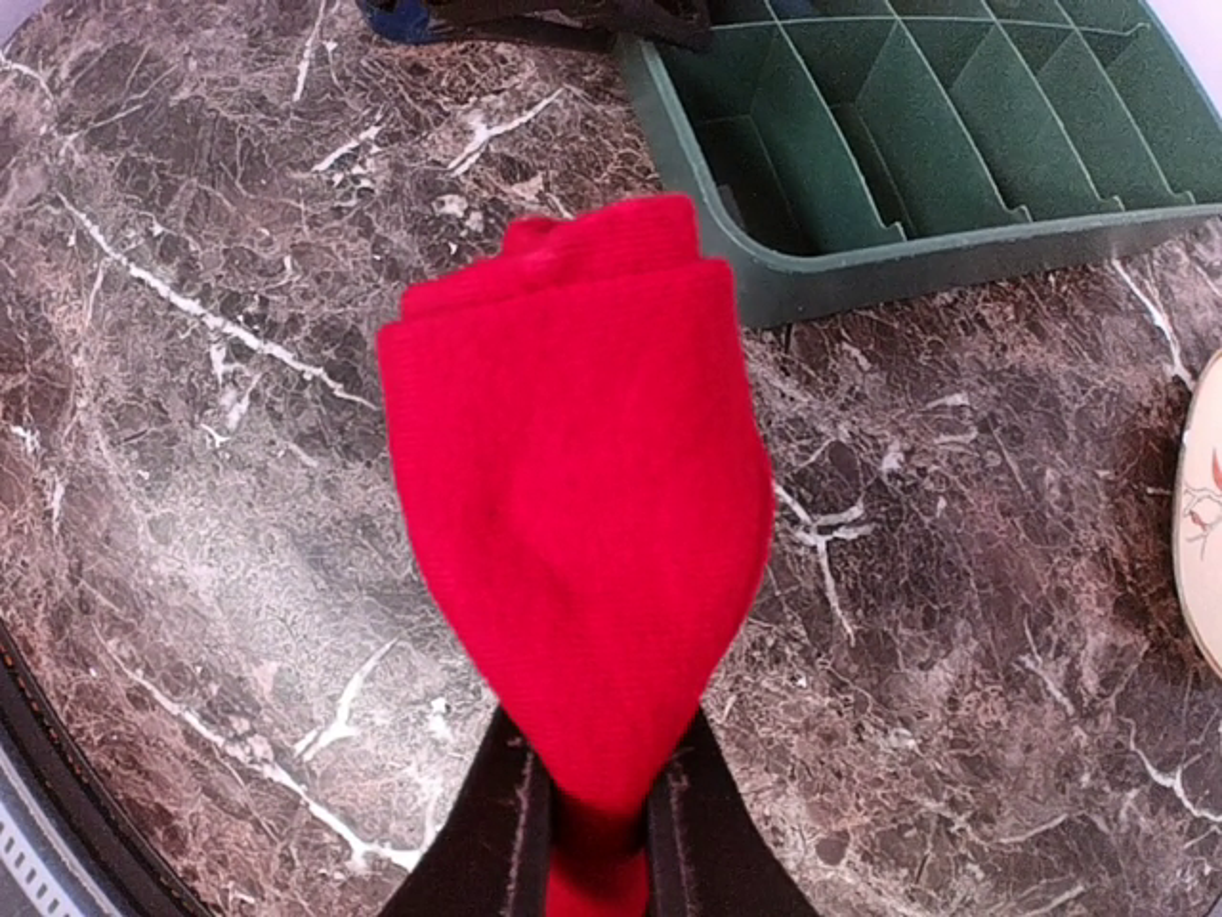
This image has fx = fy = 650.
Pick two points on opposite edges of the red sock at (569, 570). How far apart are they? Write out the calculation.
True span ≈ 3.3 cm
Endpoints: (436, 597), (767, 532)
Span in the image = √((767 − 436)² + (597 − 532)²) = 337 px
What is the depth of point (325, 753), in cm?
24.3
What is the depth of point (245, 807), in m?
0.24
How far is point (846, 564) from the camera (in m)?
0.25
